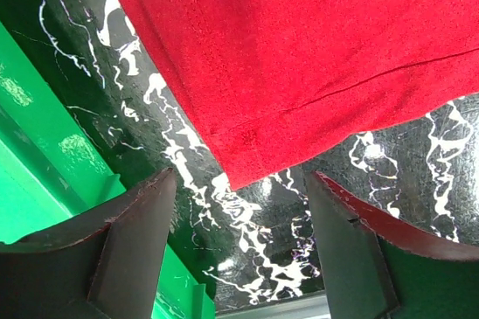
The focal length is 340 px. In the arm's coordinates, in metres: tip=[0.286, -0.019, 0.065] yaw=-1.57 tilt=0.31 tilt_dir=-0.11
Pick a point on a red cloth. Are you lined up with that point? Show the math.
Red cloth: pixel (295, 37)
Where the gripper would land: (238, 119)
Offset right in the picture ≈ 0.028 m
Offset up in the picture ≈ 0.047 m
Picture right, in the arm's axes = (cos(yaw), sin(yaw)) = (cos(-1.57), sin(-1.57)) = (0.001, -1.000)
Picture up, in the arm's axes = (-sin(yaw), cos(yaw)) = (1.000, 0.001)
Move = offset right × picture right + offset up × picture up = 0.028 × (0.001, -1.000) + 0.047 × (1.000, 0.001) = (0.047, -0.028) m
Goal = tip + move = (0.286, -0.019) + (0.047, -0.028) = (0.333, -0.047) m
Length of the move = √(0.047² + (-0.028)²) = 0.055 m
Lined up (within 0.02 m)? 0.055 ≥ 0.02, so no
